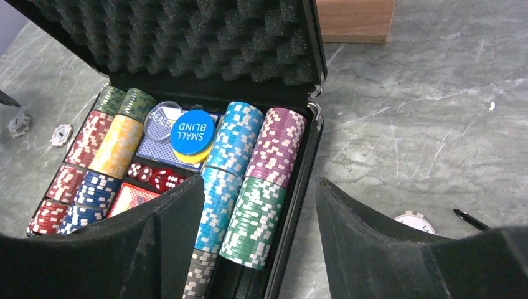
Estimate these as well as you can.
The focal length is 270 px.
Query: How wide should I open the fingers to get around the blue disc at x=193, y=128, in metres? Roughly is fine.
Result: approx. 0.05 metres
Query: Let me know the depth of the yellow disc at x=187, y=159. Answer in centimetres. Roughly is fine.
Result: approx. 27 centimetres
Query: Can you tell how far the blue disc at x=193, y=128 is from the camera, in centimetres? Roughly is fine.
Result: approx. 28 centimetres
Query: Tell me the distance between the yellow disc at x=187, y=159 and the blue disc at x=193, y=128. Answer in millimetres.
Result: approx. 32 millimetres
